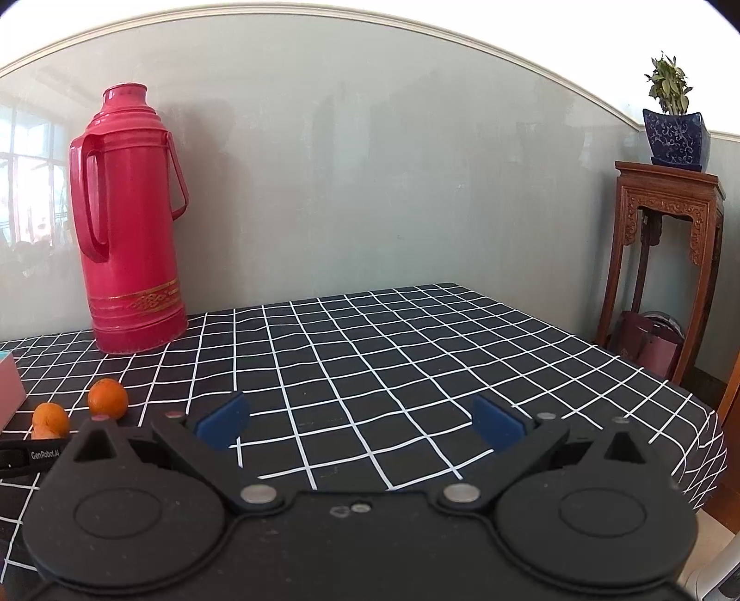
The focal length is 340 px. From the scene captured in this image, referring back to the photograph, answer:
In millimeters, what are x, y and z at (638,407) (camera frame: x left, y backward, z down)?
(-264, -238, 90)

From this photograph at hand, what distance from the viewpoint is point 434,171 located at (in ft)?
1.993

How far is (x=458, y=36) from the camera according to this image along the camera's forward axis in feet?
1.743

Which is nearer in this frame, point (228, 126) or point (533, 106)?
point (228, 126)

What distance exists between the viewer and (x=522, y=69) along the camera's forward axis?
60.3 centimetres

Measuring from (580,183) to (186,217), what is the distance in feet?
3.119

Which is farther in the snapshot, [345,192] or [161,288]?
[345,192]

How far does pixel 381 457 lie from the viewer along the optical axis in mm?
225

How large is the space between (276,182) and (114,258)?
28.4 cm

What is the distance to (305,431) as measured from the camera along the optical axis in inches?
9.97

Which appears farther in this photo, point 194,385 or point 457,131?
point 457,131

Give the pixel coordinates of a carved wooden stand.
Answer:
(705, 288)

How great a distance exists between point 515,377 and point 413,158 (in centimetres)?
44.5

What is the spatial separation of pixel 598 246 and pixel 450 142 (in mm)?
622

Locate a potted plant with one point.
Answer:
(675, 130)

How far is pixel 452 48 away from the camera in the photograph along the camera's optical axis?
538 millimetres

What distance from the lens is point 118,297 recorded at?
349 mm

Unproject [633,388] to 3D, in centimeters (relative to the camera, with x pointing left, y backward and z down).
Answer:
(-28.6, -26.9, 7.9)

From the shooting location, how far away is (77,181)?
0.263 m
